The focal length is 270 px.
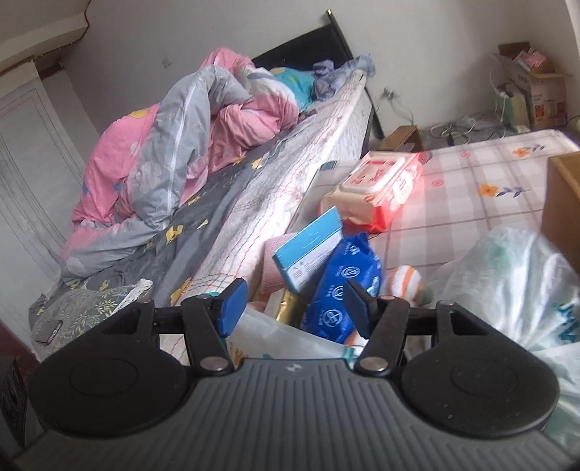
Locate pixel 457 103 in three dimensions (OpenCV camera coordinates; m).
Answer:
(1.098, -0.788, 1.455)

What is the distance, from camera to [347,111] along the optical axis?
0.971m

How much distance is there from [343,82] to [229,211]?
1006 mm

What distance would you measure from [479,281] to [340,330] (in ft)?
0.357

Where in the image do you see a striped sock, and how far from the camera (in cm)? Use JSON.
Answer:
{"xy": [402, 282], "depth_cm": 23.6}

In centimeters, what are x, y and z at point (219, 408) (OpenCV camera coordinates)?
(-1.5, 3.7, 4.2)

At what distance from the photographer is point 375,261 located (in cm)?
25.3

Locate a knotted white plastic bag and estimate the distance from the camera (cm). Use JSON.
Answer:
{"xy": [507, 275], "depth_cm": 13.6}

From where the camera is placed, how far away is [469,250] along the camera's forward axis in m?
0.196

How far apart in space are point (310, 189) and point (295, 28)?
156.4 cm

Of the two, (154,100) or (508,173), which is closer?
(508,173)

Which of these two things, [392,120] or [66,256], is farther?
[392,120]

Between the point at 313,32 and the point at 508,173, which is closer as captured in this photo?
the point at 508,173

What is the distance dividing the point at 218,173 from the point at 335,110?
514 millimetres

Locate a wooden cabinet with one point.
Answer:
(562, 202)

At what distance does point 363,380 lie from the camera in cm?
5.1

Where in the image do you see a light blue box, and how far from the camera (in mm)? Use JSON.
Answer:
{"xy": [308, 249], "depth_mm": 246}

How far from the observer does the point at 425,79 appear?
4.758 feet

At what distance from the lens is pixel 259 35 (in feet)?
5.284

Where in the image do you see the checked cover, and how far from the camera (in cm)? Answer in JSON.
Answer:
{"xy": [471, 188], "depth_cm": 36.6}

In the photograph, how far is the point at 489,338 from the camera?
56mm

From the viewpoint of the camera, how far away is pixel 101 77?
223.4cm

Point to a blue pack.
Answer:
(337, 290)
